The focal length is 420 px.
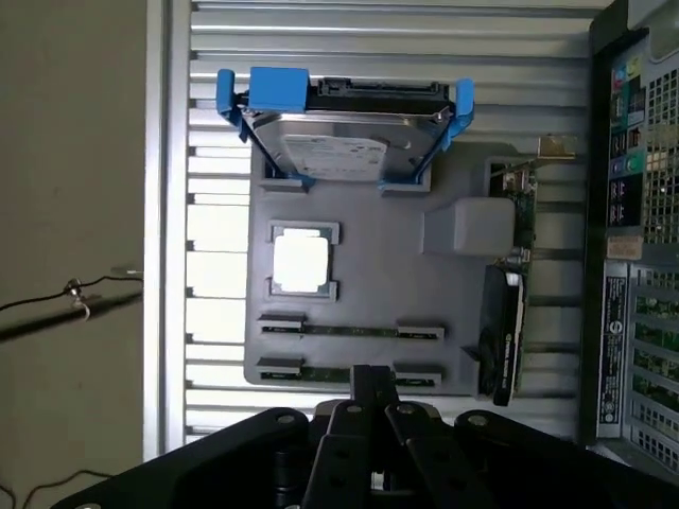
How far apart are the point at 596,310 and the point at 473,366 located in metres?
0.115

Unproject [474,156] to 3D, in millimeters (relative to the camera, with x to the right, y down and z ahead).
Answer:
(111, -84, 339)

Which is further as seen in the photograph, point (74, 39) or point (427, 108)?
point (74, 39)

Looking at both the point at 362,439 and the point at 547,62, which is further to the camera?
the point at 547,62

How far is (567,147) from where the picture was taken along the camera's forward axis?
21.9 centimetres

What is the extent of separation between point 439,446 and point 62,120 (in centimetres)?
146.8

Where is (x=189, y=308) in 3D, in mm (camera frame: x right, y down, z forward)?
(-127, 42, 355)

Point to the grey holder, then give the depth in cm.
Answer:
[371, 270], 34.2 cm

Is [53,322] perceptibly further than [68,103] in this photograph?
No

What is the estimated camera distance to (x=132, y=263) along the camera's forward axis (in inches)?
47.40

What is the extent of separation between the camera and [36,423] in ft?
4.109

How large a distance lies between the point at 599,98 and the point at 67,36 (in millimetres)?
1434

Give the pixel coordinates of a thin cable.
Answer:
[45,298]

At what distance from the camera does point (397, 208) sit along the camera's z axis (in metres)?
0.340

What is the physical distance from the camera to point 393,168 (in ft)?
0.922

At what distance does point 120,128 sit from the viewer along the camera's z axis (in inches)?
47.10

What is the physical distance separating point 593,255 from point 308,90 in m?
0.269

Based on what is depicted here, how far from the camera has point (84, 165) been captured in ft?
3.958

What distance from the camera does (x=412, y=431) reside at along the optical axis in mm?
98
